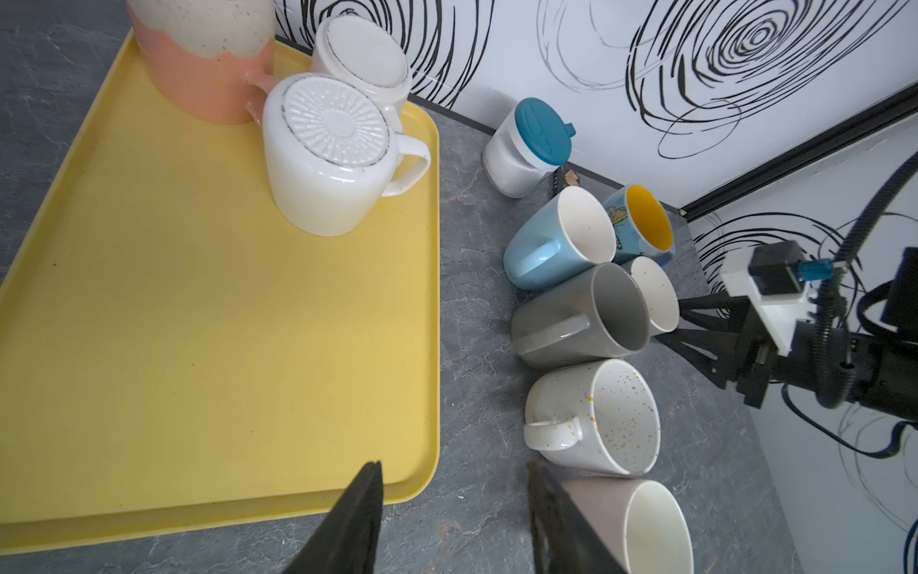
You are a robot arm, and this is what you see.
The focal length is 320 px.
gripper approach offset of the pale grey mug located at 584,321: 17 cm
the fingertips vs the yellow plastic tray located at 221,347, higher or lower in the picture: lower
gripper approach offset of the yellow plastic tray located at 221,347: 13 cm
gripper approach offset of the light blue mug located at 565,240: 22 cm
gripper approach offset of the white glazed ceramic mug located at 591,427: 12 cm
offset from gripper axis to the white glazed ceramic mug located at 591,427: right: 11 cm and down: 11 cm
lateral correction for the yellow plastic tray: left
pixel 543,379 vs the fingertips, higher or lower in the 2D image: higher
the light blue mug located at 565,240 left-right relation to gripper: right
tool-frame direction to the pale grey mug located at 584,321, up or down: down
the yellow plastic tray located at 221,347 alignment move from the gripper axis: left: 16 cm and down: 5 cm
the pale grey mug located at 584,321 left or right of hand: right
